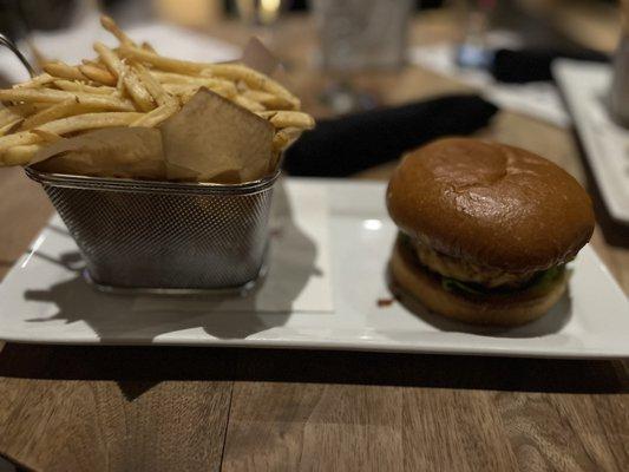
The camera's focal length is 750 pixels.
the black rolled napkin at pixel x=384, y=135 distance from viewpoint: 51.1cm
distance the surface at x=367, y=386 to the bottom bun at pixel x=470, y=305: 6.6cm
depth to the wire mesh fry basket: 35.7cm
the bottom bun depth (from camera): 36.3cm
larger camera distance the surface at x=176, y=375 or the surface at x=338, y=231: the surface at x=338, y=231
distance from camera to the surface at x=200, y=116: 31.5cm
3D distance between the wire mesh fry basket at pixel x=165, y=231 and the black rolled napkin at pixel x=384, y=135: 20.6cm
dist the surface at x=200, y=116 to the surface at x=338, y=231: 14.6cm
